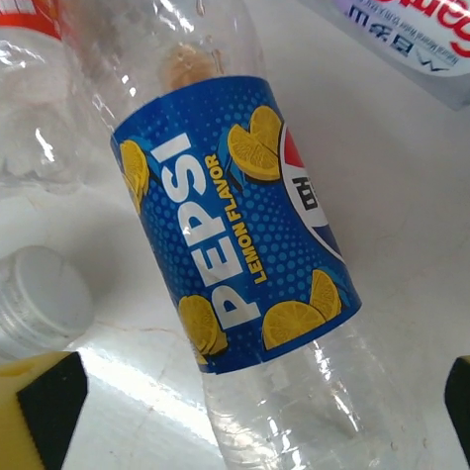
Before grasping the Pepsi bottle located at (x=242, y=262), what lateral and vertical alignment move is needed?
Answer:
6 mm to the left / 19 mm up
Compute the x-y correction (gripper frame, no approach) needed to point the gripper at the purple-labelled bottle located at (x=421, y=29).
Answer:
46 mm to the right / 75 mm up
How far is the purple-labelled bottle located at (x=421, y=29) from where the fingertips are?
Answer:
106 mm
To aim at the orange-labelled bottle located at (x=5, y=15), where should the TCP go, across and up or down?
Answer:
80 mm to the left / 79 mm up
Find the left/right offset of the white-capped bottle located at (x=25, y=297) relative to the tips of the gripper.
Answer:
82 mm to the left
